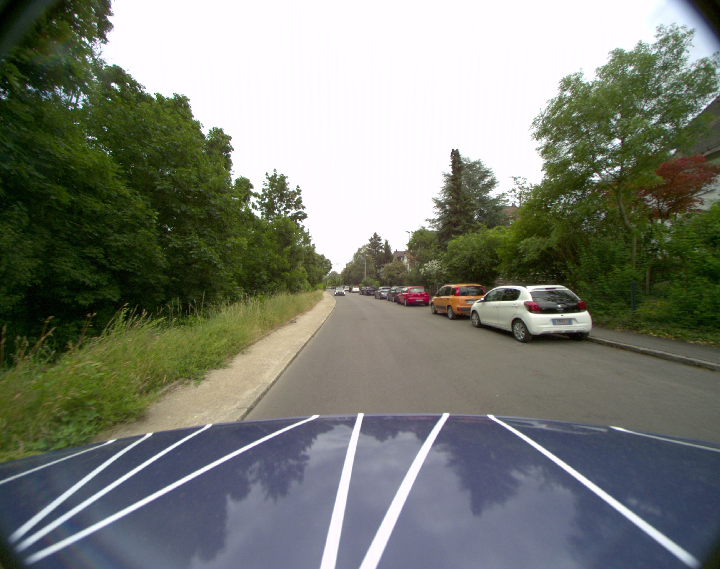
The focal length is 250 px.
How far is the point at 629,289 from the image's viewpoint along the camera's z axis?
7.83 m

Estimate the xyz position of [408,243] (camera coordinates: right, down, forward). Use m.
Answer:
(5.47, -5.10, 29.23)

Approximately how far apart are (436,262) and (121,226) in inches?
803

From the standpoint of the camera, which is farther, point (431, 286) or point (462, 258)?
point (431, 286)

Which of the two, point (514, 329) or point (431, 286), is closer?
point (514, 329)

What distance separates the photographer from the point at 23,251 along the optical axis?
4.73 metres

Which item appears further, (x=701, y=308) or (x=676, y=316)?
(x=676, y=316)

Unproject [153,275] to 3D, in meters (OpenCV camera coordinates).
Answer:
(-7.98, -0.46, 9.72)

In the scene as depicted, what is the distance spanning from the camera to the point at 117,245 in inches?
292

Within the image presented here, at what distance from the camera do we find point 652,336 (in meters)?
6.30

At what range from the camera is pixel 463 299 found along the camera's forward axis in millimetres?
10410

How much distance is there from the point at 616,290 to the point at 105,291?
1560 cm

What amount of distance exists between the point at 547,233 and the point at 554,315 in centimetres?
667

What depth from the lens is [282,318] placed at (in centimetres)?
1039

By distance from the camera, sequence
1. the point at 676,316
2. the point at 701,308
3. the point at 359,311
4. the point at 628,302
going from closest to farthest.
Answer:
the point at 701,308
the point at 676,316
the point at 628,302
the point at 359,311

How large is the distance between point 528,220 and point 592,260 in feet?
10.8

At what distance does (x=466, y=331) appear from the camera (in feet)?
28.4

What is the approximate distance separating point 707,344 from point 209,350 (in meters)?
10.3

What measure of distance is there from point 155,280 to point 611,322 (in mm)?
14361

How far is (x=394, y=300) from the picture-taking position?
23.4 metres

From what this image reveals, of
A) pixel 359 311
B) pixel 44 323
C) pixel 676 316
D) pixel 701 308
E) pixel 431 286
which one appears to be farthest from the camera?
pixel 431 286

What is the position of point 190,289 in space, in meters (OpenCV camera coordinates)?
(-6.65, 0.10, 9.82)

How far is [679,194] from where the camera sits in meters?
11.4
